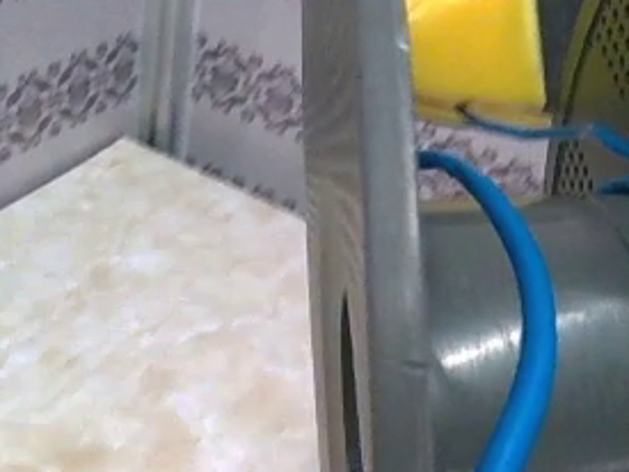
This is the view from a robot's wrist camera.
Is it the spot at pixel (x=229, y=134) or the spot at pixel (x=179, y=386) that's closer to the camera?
The spot at pixel (x=179, y=386).

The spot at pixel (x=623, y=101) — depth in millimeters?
Approximately 186 mm.

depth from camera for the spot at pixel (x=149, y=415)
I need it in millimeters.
Approximately 618 mm.

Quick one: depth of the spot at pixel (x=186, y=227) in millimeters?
Approximately 802 mm.

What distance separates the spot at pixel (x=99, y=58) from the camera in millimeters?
Approximately 832 mm.

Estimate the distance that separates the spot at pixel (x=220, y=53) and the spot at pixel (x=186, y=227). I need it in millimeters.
Approximately 182 mm.

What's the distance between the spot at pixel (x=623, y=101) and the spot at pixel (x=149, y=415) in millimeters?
Approximately 490 mm.

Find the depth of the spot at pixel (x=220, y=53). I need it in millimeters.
Approximately 878 mm.

